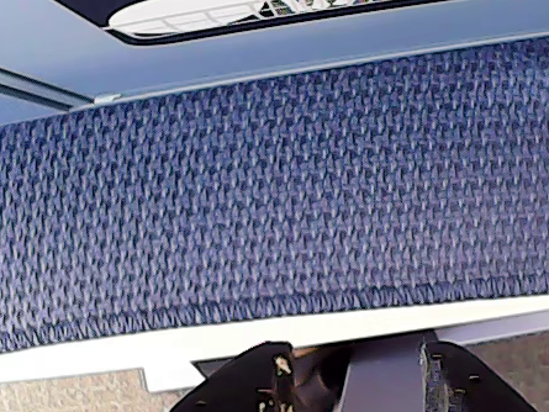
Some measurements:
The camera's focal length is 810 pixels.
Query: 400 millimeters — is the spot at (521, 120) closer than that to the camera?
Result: yes
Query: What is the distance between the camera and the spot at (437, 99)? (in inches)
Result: around 11.0 inches
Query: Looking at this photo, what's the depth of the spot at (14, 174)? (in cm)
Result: around 29.3 centimeters
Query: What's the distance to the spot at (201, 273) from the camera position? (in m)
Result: around 0.292 meters
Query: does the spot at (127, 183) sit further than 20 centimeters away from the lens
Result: yes
